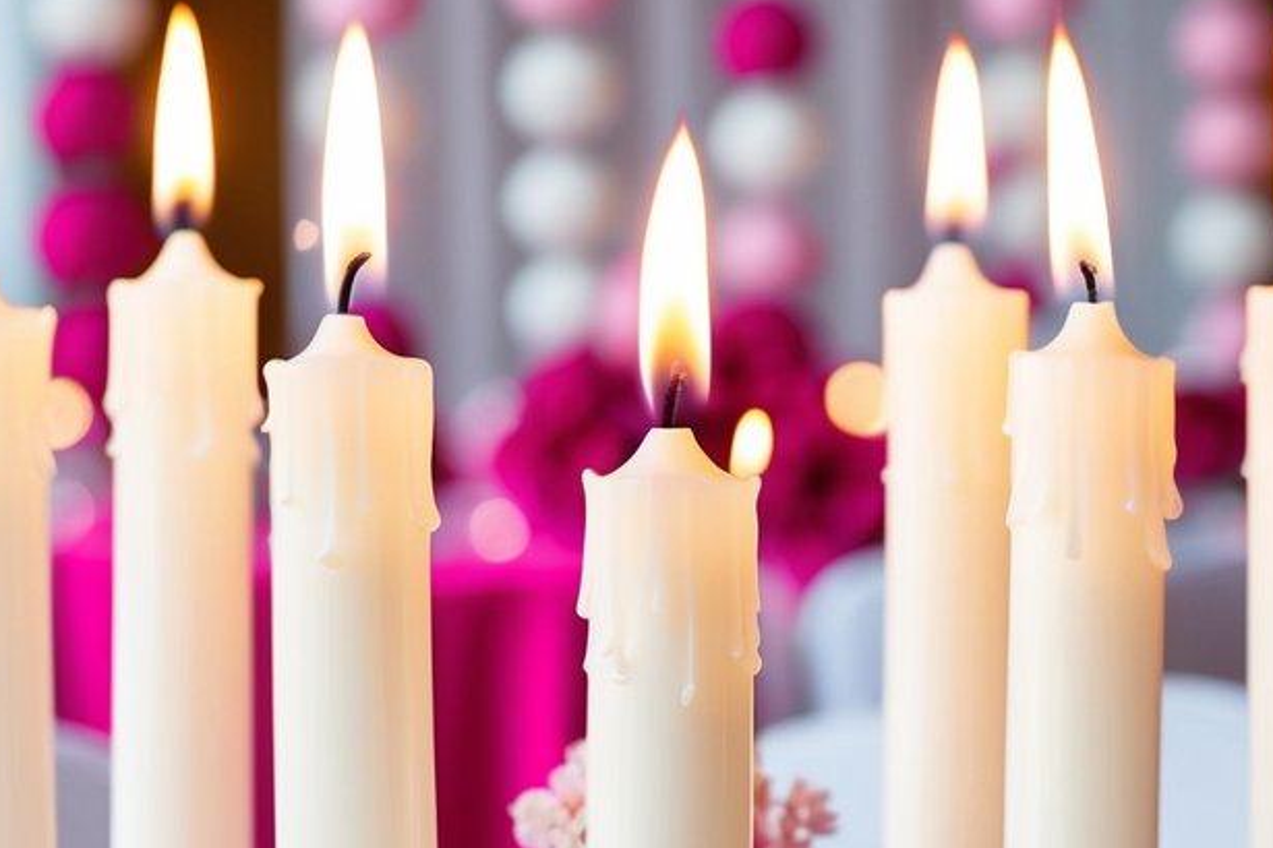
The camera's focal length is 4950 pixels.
(1) I need the length of the lit candle flame at [354, 168]. (Unit: inches)
Solution: Judging from the image, the lit candle flame at [354, 168] is about 2 inches long.
(2) What depth would a depth sensor at the camera report for the lit candle flame at [354, 168]? (Unit: inches)
Solution: The photo places the lit candle flame at [354, 168] at a depth of 35 inches.
(3) Camera-to-ivory candle at [359, 772] range? (Unit: inches)
Solution: Seen from the camera, the ivory candle at [359, 772] lies at a depth of 34 inches.
(4) Any idea how far the ivory candle at [359, 772] is from the lit candle flame at [354, 168]? (Unit: inches)
Solution: The lit candle flame at [354, 168] lies at a distance from the ivory candle at [359, 772] of about 5 inches.
(5) Would a 1 inch slot accommodate the lit candle flame at [354, 168] widthwise?
Solution: yes
